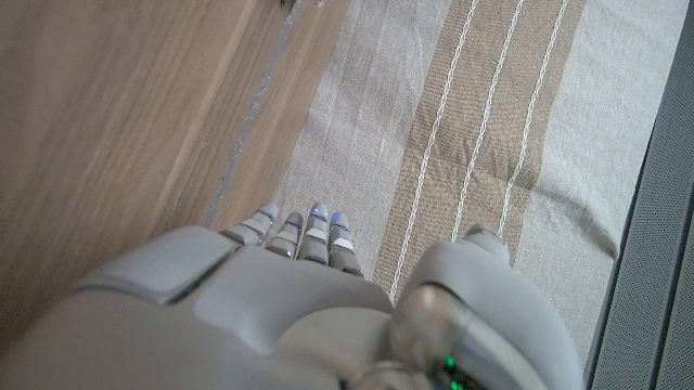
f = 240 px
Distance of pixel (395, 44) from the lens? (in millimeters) I'd say 561mm.
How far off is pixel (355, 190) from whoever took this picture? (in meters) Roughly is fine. Looks like 0.54m.
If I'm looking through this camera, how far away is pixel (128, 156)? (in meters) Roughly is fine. Maybe 0.14m.
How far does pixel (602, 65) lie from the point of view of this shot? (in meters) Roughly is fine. Pixel (602, 65) sits about 0.61m away.
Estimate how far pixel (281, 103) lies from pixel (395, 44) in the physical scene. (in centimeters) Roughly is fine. That's roughly 36cm.
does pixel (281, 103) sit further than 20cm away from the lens Yes.
